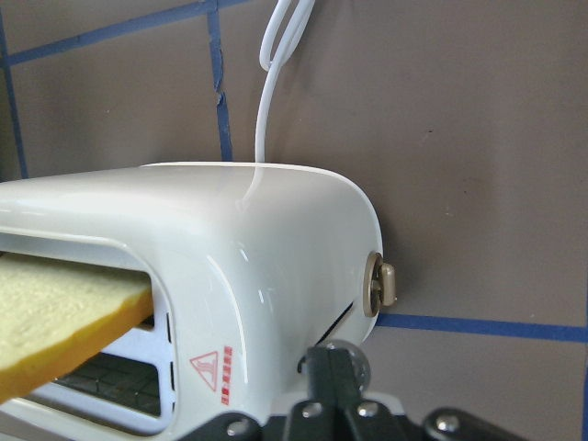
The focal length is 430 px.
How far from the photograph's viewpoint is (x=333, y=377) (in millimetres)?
134

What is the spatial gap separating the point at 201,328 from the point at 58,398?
4.41 inches

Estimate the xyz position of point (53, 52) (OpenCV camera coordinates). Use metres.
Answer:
(-0.220, -0.153, 0.387)

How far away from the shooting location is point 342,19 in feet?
0.923

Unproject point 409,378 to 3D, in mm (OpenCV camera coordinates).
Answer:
(81, 114, 307)

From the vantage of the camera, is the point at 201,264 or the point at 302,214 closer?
the point at 201,264

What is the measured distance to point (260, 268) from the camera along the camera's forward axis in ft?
0.536

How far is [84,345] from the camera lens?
0.520 ft

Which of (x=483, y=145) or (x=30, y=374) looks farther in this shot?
(x=483, y=145)

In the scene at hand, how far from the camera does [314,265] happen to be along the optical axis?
193 millimetres

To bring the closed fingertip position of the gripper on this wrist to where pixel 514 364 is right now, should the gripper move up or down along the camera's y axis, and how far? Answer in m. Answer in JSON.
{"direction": "down", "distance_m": 0.036}

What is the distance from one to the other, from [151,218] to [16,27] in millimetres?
357

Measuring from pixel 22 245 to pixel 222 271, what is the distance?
11.0cm

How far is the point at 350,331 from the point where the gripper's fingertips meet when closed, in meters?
0.066

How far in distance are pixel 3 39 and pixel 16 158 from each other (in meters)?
0.115

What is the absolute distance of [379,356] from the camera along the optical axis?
12.32 inches

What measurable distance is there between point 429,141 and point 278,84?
0.113m

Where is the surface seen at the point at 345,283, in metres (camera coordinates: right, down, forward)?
(0.026, 0.032, 0.219)

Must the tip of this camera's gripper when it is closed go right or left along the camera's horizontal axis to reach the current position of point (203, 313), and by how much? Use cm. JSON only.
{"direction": "left", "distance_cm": 4.7}

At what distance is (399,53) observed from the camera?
0.890 feet

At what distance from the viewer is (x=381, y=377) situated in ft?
1.034

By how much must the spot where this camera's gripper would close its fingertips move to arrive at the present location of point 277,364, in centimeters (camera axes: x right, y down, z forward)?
(-1.9, -0.4, 0.0)

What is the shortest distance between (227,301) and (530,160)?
0.661 feet

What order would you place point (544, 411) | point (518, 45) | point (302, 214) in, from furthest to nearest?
point (544, 411) > point (518, 45) > point (302, 214)

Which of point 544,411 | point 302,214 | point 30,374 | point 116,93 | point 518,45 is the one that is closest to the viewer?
point 30,374

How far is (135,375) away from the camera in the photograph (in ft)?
0.718

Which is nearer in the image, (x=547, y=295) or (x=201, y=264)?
(x=201, y=264)
